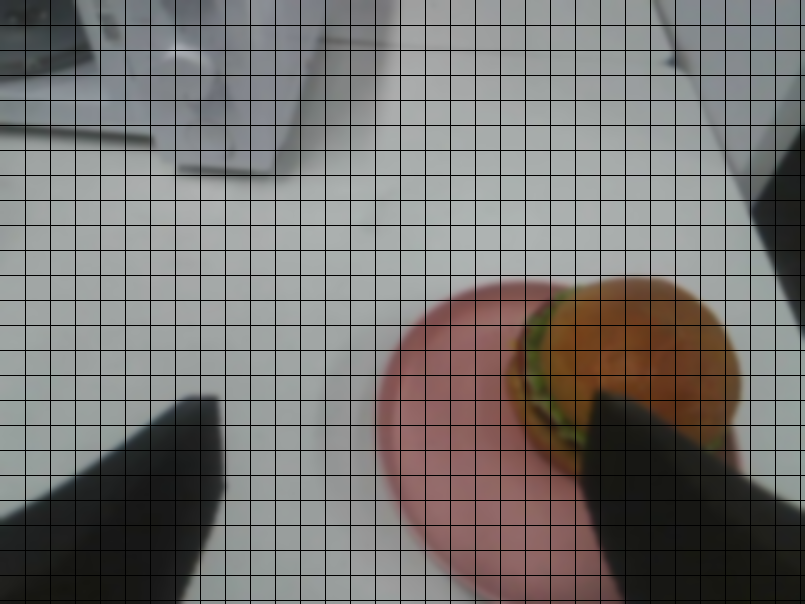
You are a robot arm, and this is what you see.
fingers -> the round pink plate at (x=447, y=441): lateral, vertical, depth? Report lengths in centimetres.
right by 3.1 cm, down by 15.5 cm and forward by 21.7 cm

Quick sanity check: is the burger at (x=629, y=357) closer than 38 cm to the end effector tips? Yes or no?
yes

